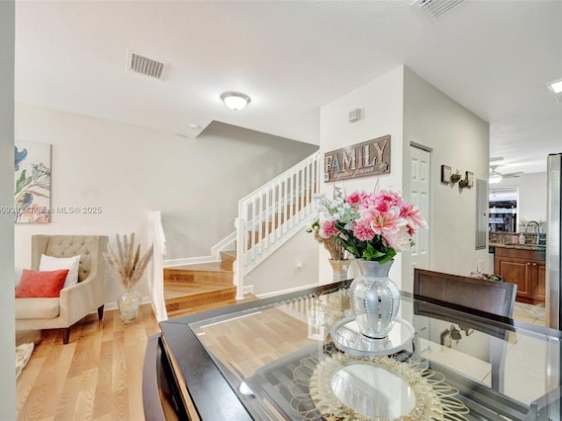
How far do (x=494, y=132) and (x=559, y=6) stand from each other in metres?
2.70

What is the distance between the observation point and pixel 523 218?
606 centimetres

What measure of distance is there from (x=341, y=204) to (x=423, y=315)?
2.47 ft

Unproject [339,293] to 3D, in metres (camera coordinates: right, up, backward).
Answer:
(0.37, -0.51, -1.52)

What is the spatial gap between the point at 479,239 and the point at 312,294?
295 cm

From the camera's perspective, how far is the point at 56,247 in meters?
3.08

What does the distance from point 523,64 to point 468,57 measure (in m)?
0.54

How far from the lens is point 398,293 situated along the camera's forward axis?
936mm

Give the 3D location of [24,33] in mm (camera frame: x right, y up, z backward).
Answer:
(-1785, 1239, -1803)

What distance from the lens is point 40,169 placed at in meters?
3.11

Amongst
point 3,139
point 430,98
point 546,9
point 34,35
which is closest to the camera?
point 3,139

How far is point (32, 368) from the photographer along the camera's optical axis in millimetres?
2123

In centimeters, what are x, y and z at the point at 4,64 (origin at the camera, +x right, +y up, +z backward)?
(-92, 49, -86)

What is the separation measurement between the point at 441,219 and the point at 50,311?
4028 mm

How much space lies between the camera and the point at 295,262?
12.3 feet

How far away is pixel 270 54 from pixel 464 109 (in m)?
2.42

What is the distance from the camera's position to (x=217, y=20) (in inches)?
66.0

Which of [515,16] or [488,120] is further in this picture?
[488,120]

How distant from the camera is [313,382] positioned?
2.43ft

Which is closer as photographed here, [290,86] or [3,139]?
[3,139]

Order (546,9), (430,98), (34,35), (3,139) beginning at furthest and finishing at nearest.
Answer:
1. (430,98)
2. (34,35)
3. (546,9)
4. (3,139)

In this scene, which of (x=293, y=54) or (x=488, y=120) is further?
(x=488, y=120)

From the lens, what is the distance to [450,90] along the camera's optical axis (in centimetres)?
248
